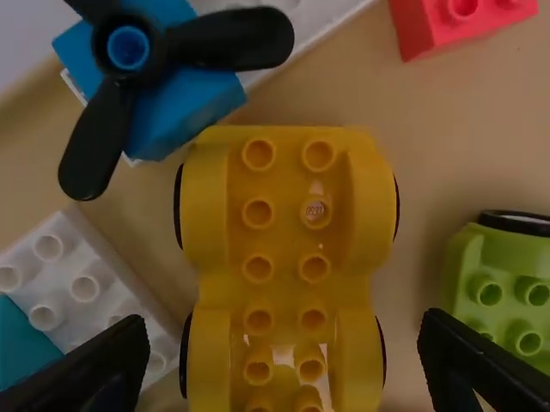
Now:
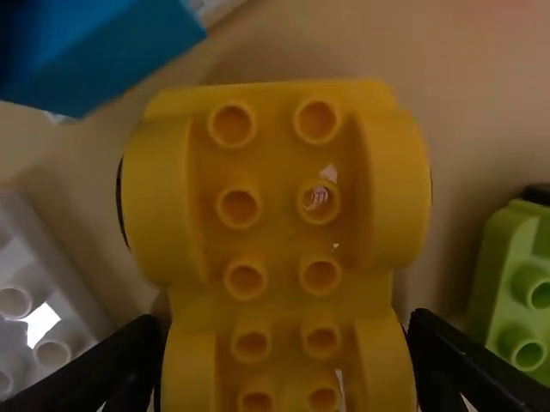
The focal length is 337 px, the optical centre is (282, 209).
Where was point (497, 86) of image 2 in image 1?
[456, 135]
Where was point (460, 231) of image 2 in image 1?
[431, 247]
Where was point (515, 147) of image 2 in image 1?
[472, 181]
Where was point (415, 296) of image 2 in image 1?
[396, 299]
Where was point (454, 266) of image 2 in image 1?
[427, 275]
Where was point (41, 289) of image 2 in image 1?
[106, 279]
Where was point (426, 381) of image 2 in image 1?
on the gripper
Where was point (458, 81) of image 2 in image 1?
[426, 130]
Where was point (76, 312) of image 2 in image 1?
[129, 298]
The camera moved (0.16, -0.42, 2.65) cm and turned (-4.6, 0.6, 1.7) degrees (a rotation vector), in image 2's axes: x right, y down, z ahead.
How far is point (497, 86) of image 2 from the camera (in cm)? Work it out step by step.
Same point in image 1: (456, 135)
Lens distortion: small
Without the rotation = (456, 135) rotated by (4.6, -0.6, -1.7) degrees = (453, 101)
Disparity in x = 453 - 497 = -44 px
Pixels from centre = 453 - 282 = 171 px
Depth = (focal length * move right - pixels from centre * move ahead) / disparity = (337 * 0.16 - 171 * 2.65) / (-44) = (53.92 - 453.15) / (-44) = -399.23 / (-44) = 9.1 cm
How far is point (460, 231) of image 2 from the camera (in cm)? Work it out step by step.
Same point in image 1: (431, 247)
Lens distortion: small
Without the rotation = (431, 247) rotated by (4.6, -0.6, -1.7) degrees = (427, 215)
Disparity in x = 427 - 460 = -33 px
Pixels from centre = 427 - 282 = 145 px
Depth = (focal length * move right - pixels from centre * move ahead) / disparity = (337 * 0.16 - 145 * 2.65) / (-33) = (53.92 - 384.25) / (-33) = -330.33 / (-33) = 10.0 cm
